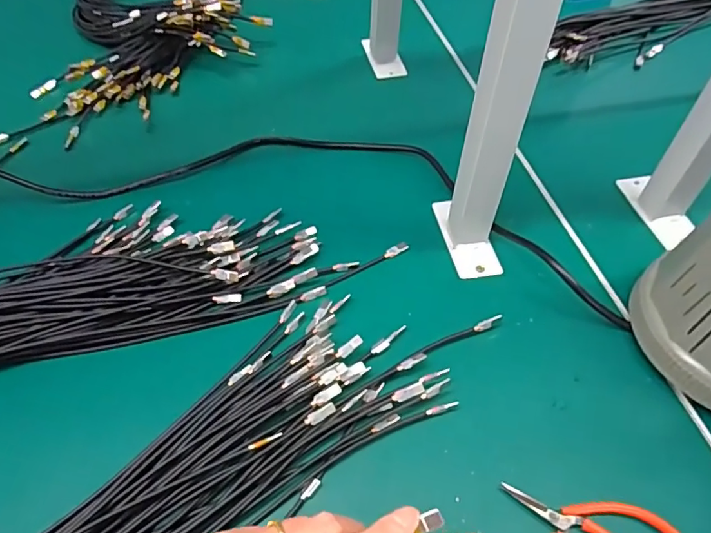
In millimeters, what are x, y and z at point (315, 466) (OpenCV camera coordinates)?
(-29, 141, 347)

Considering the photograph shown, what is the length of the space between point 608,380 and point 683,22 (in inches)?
23.62

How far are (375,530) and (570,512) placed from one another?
0.18 m

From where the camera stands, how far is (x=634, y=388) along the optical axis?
0.40 meters

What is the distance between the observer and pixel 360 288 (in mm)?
455

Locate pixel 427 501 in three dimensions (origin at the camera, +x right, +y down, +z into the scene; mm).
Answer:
(48, 159, 337)

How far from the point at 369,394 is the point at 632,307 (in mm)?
225

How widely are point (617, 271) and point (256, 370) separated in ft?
1.06

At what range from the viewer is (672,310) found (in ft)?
1.28

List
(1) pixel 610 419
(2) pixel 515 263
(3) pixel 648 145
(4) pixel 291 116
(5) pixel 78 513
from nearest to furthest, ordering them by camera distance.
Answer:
1. (5) pixel 78 513
2. (1) pixel 610 419
3. (2) pixel 515 263
4. (3) pixel 648 145
5. (4) pixel 291 116

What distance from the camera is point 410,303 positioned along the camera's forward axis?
449mm

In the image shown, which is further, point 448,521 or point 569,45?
point 569,45

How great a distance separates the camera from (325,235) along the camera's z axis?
0.50 m

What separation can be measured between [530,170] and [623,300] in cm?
17.7

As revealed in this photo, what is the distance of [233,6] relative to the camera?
0.70m

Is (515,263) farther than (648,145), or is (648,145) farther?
(648,145)

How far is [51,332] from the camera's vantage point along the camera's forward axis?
409 mm

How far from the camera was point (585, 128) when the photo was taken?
0.62m

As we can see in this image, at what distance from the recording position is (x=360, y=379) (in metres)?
0.39

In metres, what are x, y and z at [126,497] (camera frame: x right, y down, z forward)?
(-0.155, 0.156, 0.322)

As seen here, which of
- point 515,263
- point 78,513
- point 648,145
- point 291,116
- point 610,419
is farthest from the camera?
point 291,116

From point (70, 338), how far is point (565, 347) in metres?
0.40

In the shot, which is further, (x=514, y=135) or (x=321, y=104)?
(x=321, y=104)
